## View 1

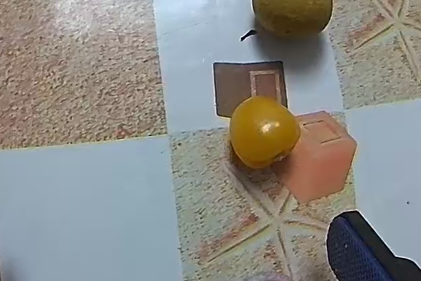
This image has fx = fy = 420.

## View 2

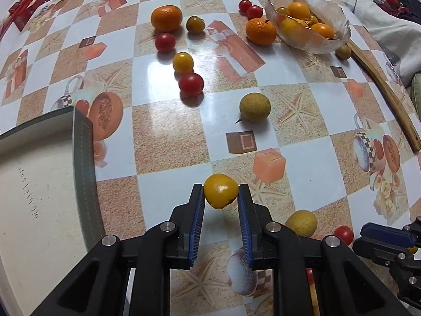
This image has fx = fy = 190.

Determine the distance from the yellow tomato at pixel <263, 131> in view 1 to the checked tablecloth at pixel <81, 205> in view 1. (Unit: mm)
64 mm
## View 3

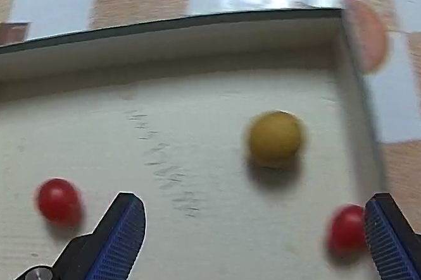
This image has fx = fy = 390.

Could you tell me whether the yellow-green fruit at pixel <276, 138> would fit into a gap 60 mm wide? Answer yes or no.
yes
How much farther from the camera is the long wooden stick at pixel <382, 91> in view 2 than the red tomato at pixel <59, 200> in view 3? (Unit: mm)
54 mm
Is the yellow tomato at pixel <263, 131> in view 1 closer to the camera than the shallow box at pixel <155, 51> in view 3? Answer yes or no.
yes
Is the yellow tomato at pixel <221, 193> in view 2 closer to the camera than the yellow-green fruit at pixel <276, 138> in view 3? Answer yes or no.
yes
